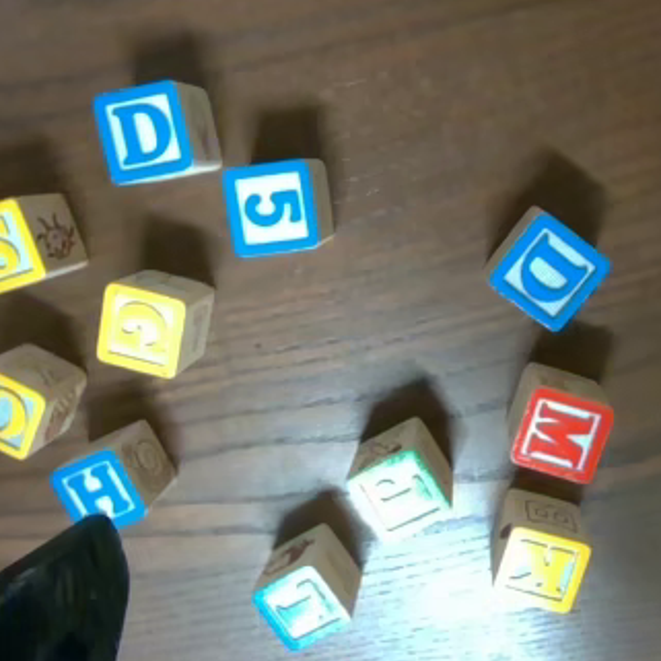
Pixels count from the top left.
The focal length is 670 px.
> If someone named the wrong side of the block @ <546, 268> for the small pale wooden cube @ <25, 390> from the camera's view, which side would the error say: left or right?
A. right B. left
A.
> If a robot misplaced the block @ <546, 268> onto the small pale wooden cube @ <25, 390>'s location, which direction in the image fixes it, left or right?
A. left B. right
B.
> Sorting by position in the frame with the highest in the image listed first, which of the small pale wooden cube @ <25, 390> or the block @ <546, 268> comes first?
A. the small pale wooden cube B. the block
B.
